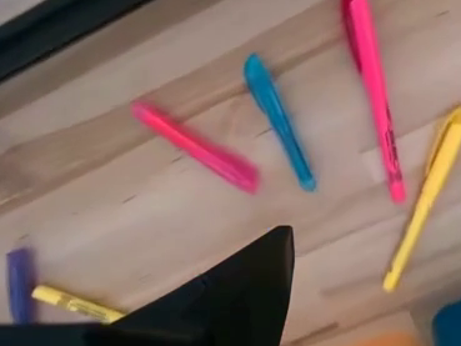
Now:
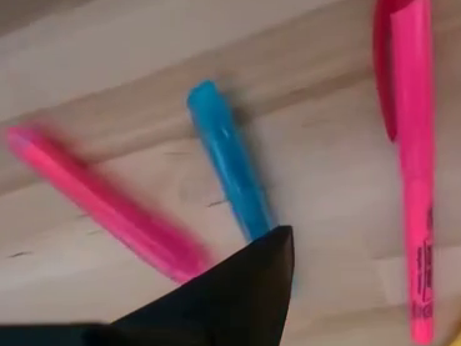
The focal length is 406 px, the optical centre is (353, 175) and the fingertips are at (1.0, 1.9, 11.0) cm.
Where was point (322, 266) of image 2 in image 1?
[330, 164]
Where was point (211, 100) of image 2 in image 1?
[257, 66]
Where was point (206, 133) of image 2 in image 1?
[255, 88]
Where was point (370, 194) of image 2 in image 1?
[351, 109]
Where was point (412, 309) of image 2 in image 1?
[389, 177]
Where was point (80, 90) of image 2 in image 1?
[178, 74]
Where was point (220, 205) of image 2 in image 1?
[266, 133]
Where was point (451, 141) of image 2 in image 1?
[393, 68]
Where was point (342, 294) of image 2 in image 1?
[344, 182]
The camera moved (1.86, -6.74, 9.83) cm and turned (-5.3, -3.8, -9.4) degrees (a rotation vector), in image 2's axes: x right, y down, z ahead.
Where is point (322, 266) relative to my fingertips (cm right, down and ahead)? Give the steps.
In image 1: (330, 164)
Lens distortion: small
Corrected for the turn = (330, 164) rotated by (5.3, 3.8, 9.4) degrees = (362, 125)
Shift in y = 125 - 266 = -141 px
Pixels from centre = 125 - 175 = -50 px
Depth = (focal length × move down - pixels from centre × move ahead) / shift = (406 × (-6.74) - (-50) × 9.83) / (-141) = (-2736.44 - (-491.5)) / (-141) = -2244.94 / (-141) = 15.9 cm
Right of the camera = (x - centre x) × depth / focal length = (322 - 353) × 15.9 / 406 = -1.2 cm
Down from the camera = (y - centre y) × depth / focal length = (266 - 175) × 15.9 / 406 = 3.6 cm
Offset = (right, down, depth) - fingertips = (-1.2, 3.6, 15.9) - (1.0, 1.9, 11.0) = (-2.2, 1.7, 4.9) cm
Between the fingers? no
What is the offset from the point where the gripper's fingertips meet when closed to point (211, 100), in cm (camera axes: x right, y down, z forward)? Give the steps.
In image 1: (257, 66)
Lens distortion: small
Corrected for the turn = (257, 66) rotated by (5.3, 3.8, 9.4) degrees = (305, 14)
Shift in x = 305 - 211 = 94 px
Pixels from centre = 305 - 353 = -48 px
Depth = (focal length × move right - pixels from centre × move ahead) / shift = (406 × 1.86 - (-48) × 9.83) / 94 = (755.16 - (-471.84)) / 94 = 1227 / 94 = 13.1 cm
Right of the camera = (x - centre x) × depth / focal length = (211 - 353) × 13.1 / 406 = -4.6 cm
Down from the camera = (y - centre y) × depth / focal length = (100 - 175) × 13.1 / 406 = -2.4 cm
Offset = (right, down, depth) - fingertips = (-4.6, -2.4, 13.1) - (1.0, 1.9, 11.0) = (-5.6, -4.3, 2.1) cm
Between the fingers? no
